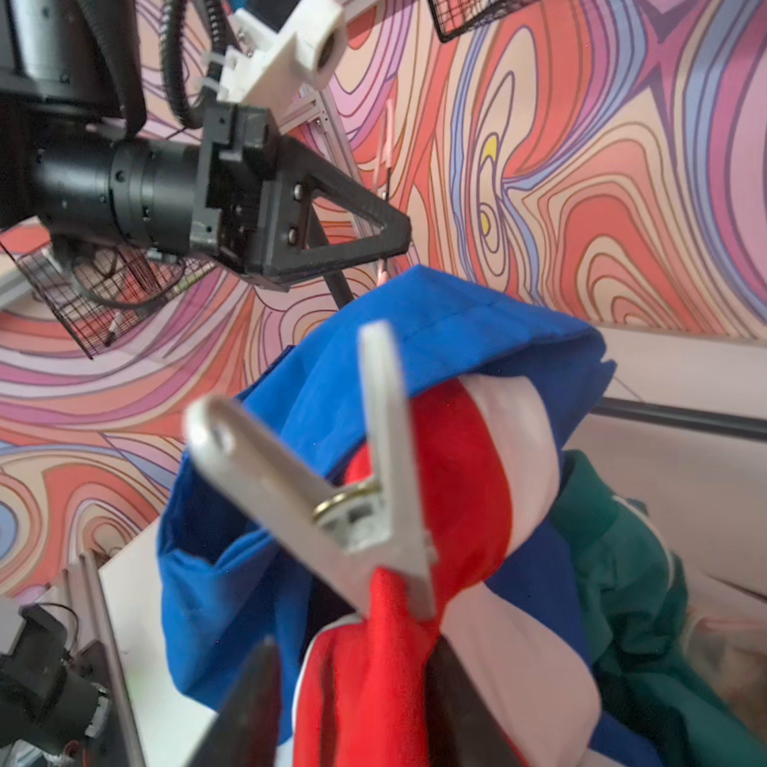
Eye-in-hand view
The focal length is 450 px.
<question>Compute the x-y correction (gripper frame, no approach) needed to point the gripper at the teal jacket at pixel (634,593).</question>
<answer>Right by 14.8 centimetres, then down by 10.5 centimetres.</answer>
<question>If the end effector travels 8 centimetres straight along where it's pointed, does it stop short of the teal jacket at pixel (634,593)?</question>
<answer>Yes.</answer>
